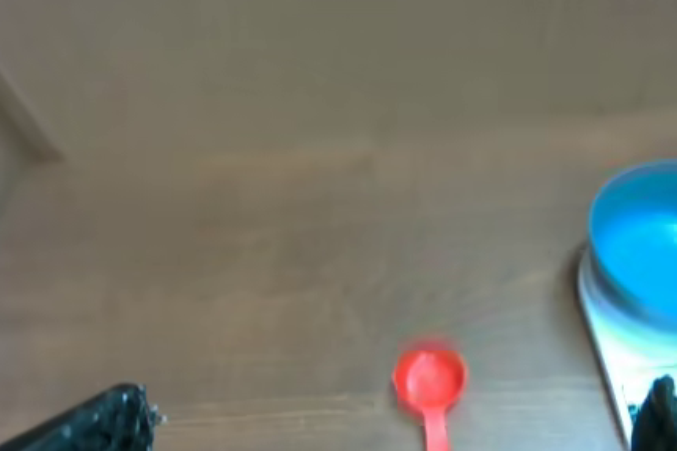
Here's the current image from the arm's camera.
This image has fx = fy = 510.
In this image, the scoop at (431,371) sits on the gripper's right.
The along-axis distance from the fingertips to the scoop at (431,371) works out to 30.0 cm.
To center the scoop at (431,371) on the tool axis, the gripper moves 3.0 cm right and 25.4 cm down.
